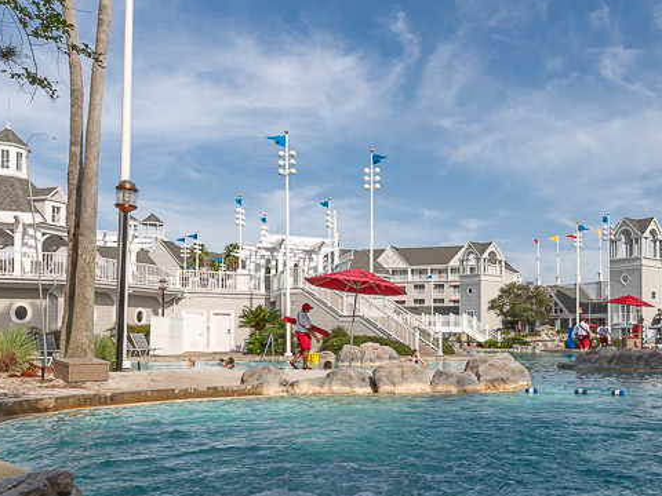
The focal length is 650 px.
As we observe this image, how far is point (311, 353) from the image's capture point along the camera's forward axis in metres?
20.3

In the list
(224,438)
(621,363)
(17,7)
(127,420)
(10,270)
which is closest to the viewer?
(17,7)

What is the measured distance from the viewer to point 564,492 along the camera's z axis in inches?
227

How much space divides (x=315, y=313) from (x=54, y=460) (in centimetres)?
2269

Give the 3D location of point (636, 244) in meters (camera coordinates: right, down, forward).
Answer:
(25.82, -0.39, 51.66)

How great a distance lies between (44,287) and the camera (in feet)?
90.1

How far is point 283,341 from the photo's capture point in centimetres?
2820

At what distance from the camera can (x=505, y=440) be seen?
28.7 ft

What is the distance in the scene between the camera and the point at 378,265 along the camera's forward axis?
74192 millimetres

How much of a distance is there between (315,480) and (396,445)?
216 cm

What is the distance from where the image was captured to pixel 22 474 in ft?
9.10

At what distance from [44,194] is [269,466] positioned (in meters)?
51.0

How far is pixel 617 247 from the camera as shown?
54369 mm

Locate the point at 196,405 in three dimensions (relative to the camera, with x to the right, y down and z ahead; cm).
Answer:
(-246, 313, 1333)

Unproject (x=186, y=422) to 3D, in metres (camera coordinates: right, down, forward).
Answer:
(-2.22, 2.90, 11.20)

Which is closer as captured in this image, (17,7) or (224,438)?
(17,7)

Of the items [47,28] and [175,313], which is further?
[175,313]

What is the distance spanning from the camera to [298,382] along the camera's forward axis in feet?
48.9

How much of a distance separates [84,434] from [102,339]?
11.7 m

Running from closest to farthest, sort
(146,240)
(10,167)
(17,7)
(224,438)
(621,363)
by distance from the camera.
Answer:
(17,7), (224,438), (621,363), (10,167), (146,240)

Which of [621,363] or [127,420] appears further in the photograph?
[621,363]

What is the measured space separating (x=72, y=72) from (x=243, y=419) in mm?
12063

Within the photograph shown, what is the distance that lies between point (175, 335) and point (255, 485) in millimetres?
25412
